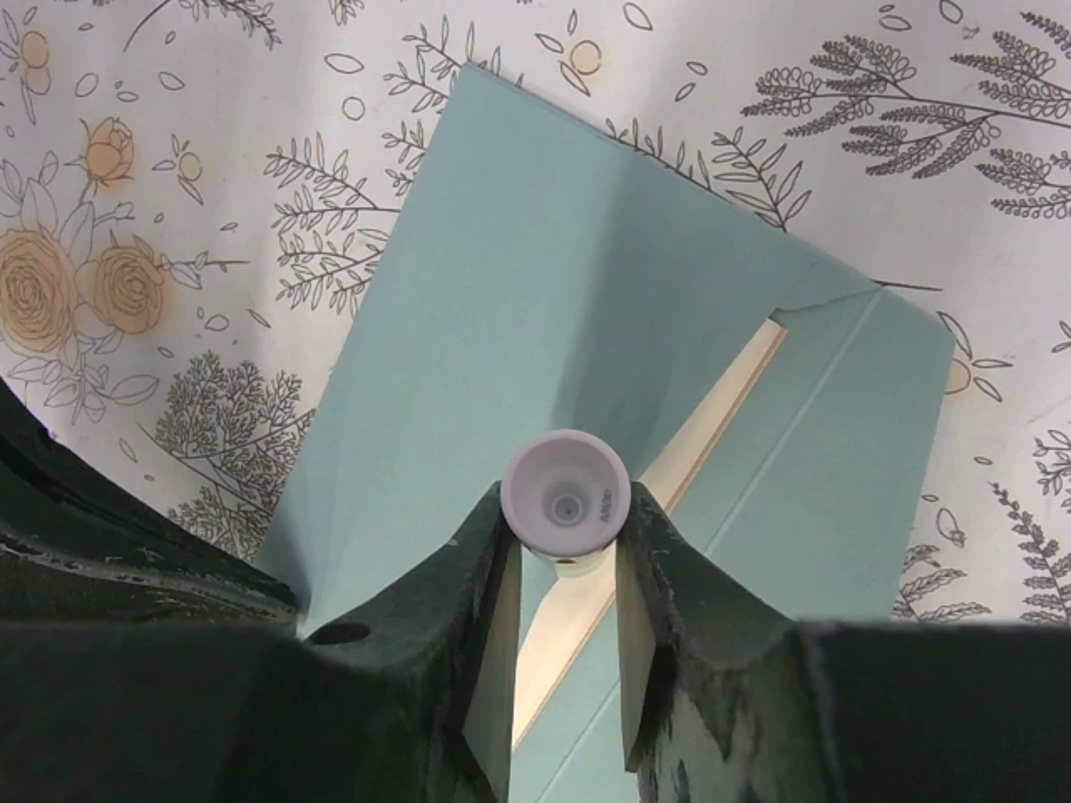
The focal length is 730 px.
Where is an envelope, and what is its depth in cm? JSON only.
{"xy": [526, 320], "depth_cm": 18.0}
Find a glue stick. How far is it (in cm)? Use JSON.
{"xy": [566, 485], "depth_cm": 11.3}
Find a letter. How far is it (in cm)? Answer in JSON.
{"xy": [710, 420], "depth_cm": 17.1}
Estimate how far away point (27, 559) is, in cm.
14.4
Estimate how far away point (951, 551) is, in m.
0.161
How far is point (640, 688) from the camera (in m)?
0.100
